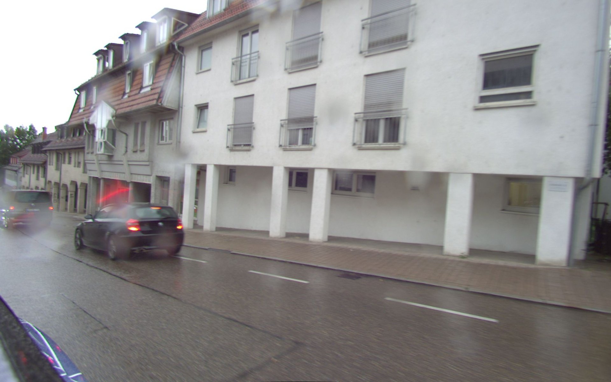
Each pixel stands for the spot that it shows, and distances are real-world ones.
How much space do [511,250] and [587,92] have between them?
4051 mm

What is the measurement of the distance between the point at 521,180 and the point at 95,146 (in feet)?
86.4

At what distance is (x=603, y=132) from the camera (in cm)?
623

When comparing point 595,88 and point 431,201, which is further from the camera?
point 431,201

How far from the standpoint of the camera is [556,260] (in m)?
6.66

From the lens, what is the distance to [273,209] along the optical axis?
14073 millimetres

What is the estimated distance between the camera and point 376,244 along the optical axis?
34.0 ft

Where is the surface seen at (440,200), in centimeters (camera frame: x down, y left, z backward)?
(30, -424, -963)

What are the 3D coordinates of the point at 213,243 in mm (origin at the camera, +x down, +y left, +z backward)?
(1815, 3078, -11163)

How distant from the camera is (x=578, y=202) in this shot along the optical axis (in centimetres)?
658

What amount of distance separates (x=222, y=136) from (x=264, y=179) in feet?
8.56

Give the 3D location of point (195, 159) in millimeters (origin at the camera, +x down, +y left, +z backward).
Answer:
(-1400, 5061, -15284)

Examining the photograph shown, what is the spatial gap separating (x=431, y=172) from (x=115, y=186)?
30.2 m

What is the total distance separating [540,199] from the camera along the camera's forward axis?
8.35m

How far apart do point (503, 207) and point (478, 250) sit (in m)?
1.33

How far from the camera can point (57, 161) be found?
123 ft

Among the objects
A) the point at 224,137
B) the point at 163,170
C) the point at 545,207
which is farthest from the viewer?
the point at 163,170

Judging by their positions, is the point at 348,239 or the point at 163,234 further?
the point at 348,239

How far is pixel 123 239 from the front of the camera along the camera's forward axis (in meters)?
6.92

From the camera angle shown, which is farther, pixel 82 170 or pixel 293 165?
pixel 82 170

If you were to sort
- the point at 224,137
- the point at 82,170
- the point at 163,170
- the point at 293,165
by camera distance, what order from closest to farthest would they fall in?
the point at 293,165, the point at 224,137, the point at 163,170, the point at 82,170

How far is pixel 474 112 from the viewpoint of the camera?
7.70 meters

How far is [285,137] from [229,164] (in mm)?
3283
